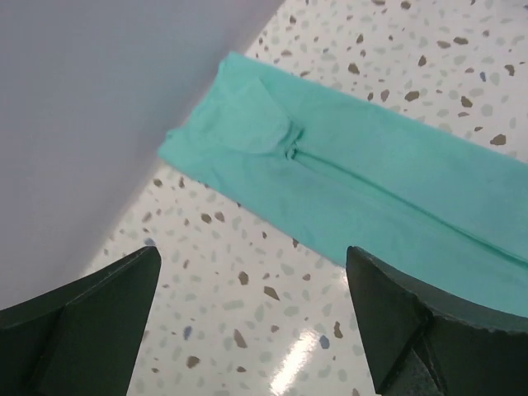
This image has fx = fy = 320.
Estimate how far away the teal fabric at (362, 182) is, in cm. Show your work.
Actual size ≈ 23.1 cm
Edge pixels: (332, 260), (390, 111)
Apparent size = √((390 - 332)² + (260 - 111)²) = 160 px
Depth = focal length · actual size / apparent size = 320 · 23.1 / 160 = 46.2 cm
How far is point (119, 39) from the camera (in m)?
0.423
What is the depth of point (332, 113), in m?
0.492
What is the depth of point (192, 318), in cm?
45.2
